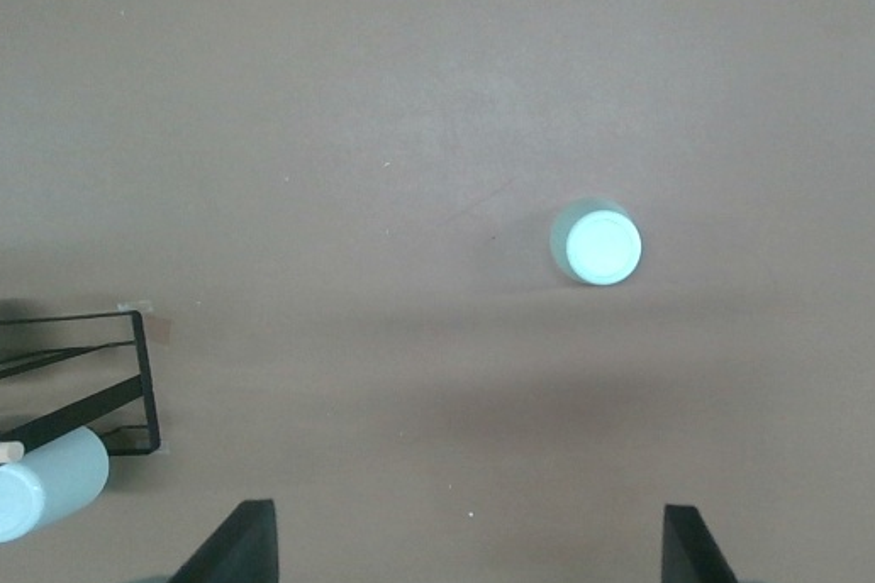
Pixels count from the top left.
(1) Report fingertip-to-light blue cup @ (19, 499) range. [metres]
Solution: 0.438
